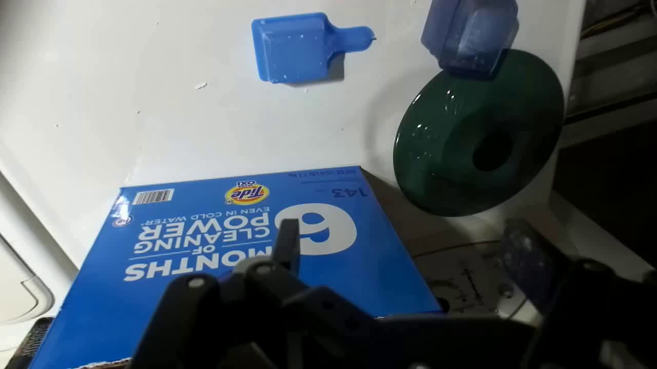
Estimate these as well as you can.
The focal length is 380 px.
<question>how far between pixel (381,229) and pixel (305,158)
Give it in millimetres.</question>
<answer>I'd say 162 millimetres.</answer>
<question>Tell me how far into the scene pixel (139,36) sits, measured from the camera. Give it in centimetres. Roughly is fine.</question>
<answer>Looks like 37 centimetres.</answer>
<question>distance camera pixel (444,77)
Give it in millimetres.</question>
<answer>446 millimetres.</answer>
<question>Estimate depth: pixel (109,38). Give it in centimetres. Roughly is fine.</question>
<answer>About 36 centimetres from the camera.</answer>
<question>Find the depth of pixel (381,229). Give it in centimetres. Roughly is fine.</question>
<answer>36 centimetres, roughly.</answer>
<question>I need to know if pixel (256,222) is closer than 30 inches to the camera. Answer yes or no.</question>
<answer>yes</answer>
